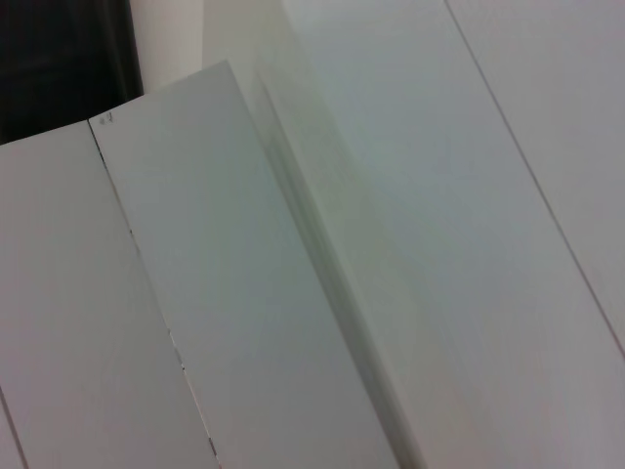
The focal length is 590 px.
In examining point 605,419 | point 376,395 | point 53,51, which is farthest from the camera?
point 53,51

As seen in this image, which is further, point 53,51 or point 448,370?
point 53,51

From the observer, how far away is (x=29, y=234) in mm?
1319

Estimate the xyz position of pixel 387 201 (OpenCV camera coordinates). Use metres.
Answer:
(0.100, -0.051, 0.869)

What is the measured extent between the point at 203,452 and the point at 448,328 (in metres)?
0.700

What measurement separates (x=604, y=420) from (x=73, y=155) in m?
1.177

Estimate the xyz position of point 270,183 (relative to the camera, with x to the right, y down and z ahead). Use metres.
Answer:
(-0.105, -0.116, 1.291)

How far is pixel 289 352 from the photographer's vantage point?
1270 millimetres

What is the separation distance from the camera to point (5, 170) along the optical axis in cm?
133.1

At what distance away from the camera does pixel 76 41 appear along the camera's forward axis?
12.015 ft

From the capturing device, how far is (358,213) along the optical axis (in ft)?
3.238

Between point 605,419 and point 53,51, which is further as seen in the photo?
point 53,51

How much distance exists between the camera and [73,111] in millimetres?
4125

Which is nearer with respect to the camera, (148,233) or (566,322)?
(566,322)

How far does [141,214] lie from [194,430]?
486 millimetres

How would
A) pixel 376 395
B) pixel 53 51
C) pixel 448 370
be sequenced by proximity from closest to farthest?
pixel 448 370
pixel 376 395
pixel 53 51

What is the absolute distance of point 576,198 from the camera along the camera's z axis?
501mm

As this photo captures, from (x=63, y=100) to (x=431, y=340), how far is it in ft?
12.447

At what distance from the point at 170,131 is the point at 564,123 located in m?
1.006

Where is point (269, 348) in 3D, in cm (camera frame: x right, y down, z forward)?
(-10.8, 24.2, 127.6)

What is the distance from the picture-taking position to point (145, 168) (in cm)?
132.5

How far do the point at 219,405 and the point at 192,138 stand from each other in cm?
58.7

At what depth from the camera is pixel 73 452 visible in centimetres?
127.9
